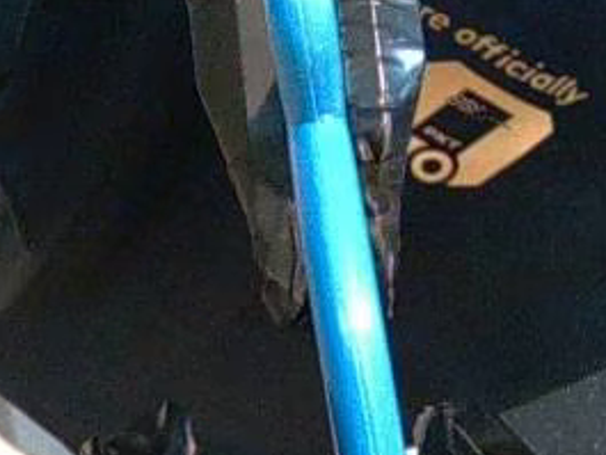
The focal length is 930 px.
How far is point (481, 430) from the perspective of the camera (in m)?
0.087

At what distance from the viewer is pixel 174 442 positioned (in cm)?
8.0

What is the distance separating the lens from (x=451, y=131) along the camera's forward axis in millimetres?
405

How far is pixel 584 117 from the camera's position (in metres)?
0.385

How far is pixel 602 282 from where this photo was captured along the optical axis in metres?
0.452

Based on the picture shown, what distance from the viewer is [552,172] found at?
411mm

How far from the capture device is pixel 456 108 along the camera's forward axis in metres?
0.395

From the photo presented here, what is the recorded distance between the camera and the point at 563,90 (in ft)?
1.233
